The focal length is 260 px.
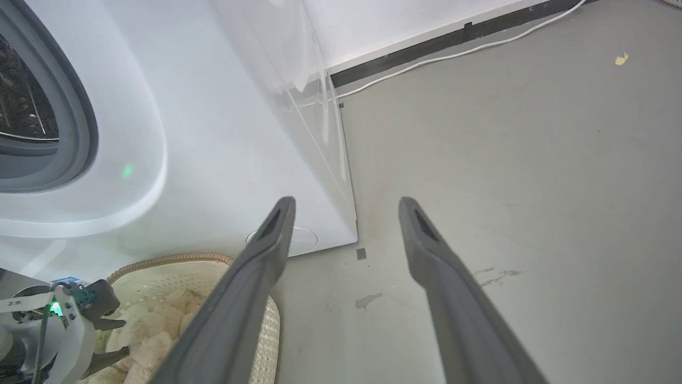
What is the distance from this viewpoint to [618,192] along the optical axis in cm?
38.9

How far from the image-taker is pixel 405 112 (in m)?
0.642

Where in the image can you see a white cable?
(453, 56)

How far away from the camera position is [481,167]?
49.4 centimetres

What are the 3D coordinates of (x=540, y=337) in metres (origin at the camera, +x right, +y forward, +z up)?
(0.264, 0.327, -0.194)

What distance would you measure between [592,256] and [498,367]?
45.4 centimetres

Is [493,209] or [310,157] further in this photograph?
[493,209]

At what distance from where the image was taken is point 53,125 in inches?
12.95

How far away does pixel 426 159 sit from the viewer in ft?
1.790

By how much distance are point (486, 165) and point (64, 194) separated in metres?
0.657

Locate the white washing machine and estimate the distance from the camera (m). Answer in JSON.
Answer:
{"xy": [213, 134], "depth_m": 0.242}

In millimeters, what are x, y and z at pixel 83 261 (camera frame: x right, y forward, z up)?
(-427, 421, -121)

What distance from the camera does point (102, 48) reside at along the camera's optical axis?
7.60 inches

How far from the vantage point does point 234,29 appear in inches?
7.24

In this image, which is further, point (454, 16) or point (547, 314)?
point (454, 16)

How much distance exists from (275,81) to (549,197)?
462 millimetres

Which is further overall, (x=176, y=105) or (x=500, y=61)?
(x=500, y=61)

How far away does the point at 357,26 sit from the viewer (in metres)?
0.671

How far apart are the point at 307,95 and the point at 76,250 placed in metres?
0.431
